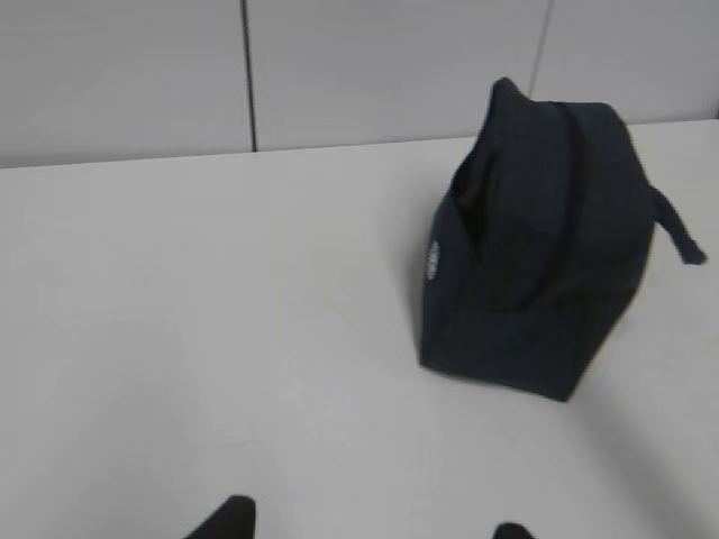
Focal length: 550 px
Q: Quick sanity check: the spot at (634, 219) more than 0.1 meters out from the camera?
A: Yes
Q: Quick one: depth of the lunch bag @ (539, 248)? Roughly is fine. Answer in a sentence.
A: Relative to the camera, the lunch bag @ (539, 248) sits at a depth of 0.36 meters.
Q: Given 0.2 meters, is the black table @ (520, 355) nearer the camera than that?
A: There isn't a black table in this view.
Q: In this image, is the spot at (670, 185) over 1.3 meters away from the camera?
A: No
